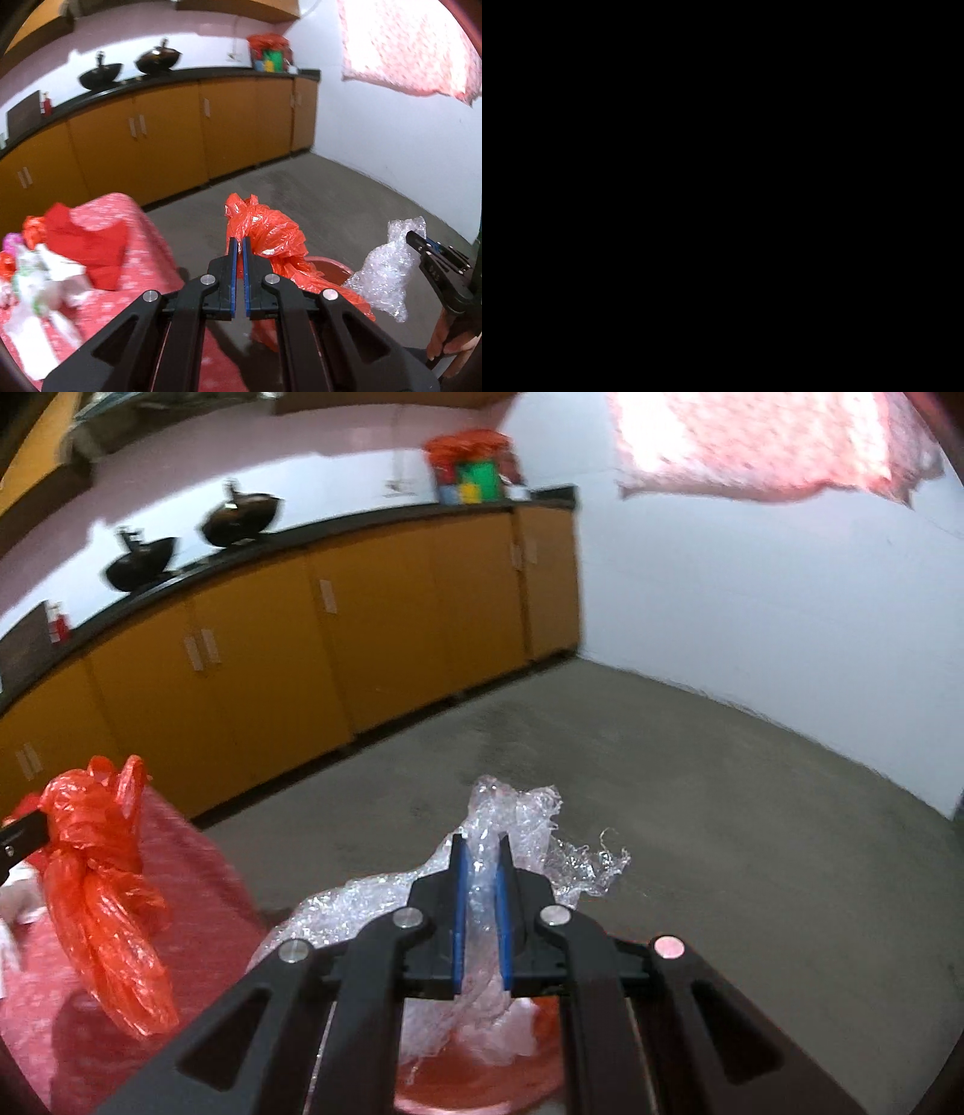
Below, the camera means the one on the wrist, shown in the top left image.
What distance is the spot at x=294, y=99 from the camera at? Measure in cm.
Approximately 132.7 cm.
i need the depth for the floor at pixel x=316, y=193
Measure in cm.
Approximately 119.0 cm.
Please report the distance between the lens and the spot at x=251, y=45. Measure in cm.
Approximately 134.3 cm.
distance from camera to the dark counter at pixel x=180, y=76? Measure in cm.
Approximately 80.8 cm.
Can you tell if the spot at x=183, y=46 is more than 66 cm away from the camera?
Yep.
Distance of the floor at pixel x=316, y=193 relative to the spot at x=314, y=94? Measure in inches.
Approximately 37.7 in.
